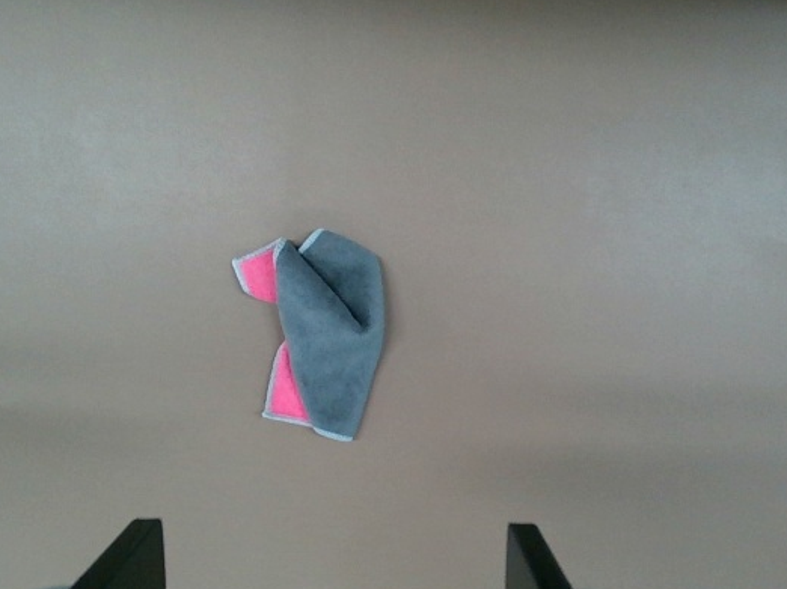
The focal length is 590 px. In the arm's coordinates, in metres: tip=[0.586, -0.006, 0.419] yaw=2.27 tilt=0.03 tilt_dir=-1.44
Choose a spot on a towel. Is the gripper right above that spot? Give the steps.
Towel: pixel (323, 282)
Spot straight below the gripper: (373, 342)
Gap right in the picture ≈ -0.048 m
Gap up in the picture ≈ 0.058 m
Picture right, in the arm's axes = (cos(yaw), sin(yaw)) = (cos(2.27), sin(2.27)) = (-0.644, 0.765)
Picture up, in the arm's axes = (-sin(yaw), cos(yaw)) = (-0.765, -0.644)
Move = gap right × picture right + gap up × picture up = -0.048 × (-0.644, 0.765) + 0.058 × (-0.765, -0.644) = (-0.013, -0.074) m
Target = tip + move = (0.586, -0.006) + (-0.013, -0.074) = (0.573, -0.080) m
Length of the move = √((-0.013)² + (-0.074)²) = 0.075 m
Lined up (within 0.02 m)? 0.075 ≥ 0.02, so no
